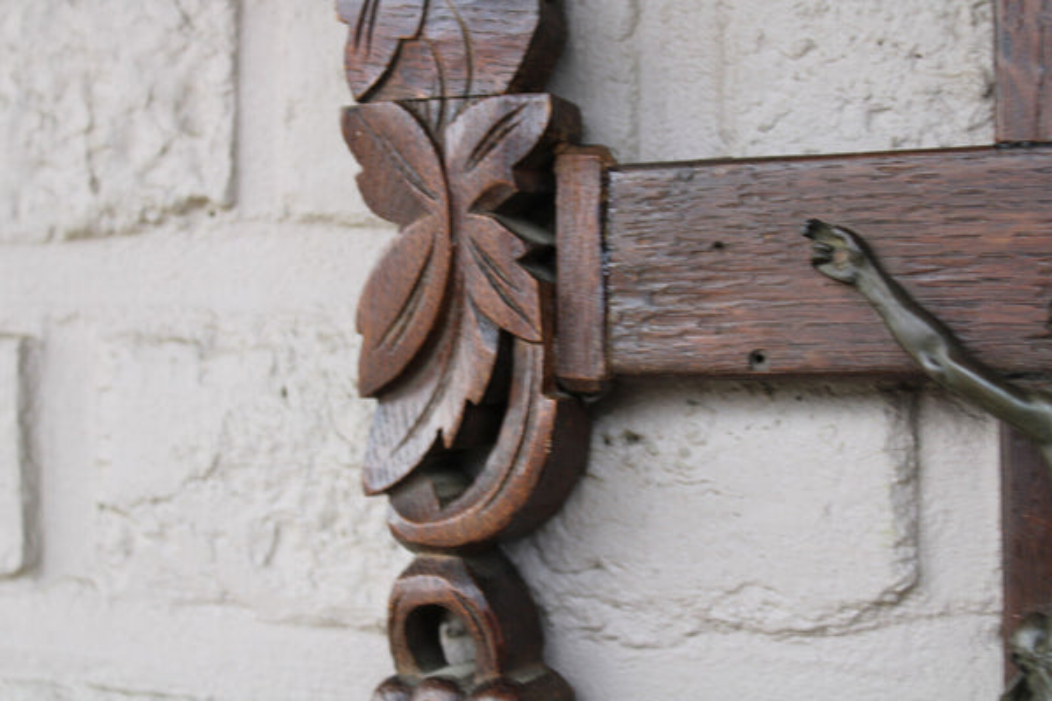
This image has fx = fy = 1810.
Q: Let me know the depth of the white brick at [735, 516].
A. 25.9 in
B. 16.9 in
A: B. 16.9 in
